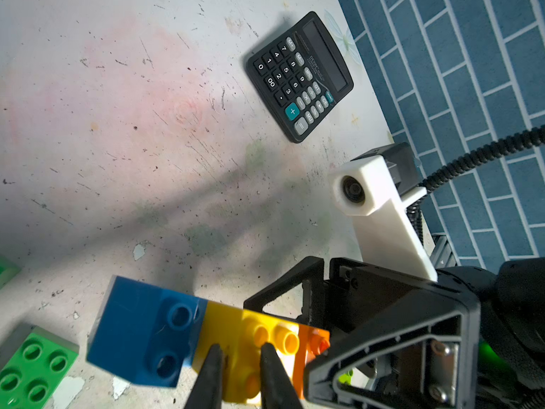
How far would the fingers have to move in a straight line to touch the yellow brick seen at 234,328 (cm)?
1.0 centimetres.
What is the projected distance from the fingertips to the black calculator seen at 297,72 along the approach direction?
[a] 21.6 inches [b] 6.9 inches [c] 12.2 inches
[c] 12.2 inches
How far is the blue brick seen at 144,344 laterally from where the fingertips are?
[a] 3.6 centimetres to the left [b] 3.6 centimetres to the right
[a] 3.6 centimetres to the left
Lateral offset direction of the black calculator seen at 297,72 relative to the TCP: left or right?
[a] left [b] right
[b] right
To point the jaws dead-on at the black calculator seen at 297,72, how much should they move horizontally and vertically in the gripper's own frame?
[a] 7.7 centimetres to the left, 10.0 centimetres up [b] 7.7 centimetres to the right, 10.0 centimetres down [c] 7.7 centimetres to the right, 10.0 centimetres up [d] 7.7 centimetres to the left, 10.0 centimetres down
[c] 7.7 centimetres to the right, 10.0 centimetres up
